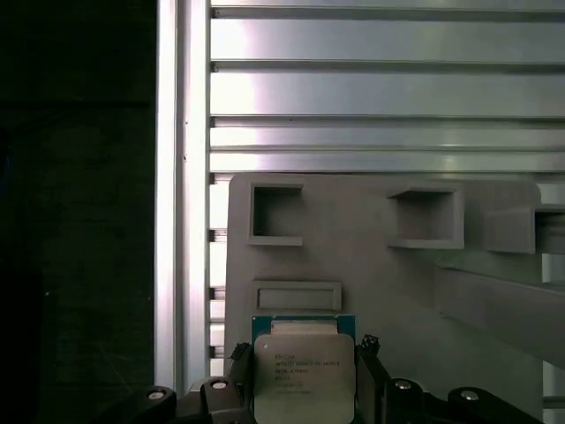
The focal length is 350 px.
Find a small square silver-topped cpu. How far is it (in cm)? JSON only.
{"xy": [305, 371], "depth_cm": 14.6}
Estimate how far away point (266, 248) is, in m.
0.238
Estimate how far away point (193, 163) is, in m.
0.245
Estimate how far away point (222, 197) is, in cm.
24.4
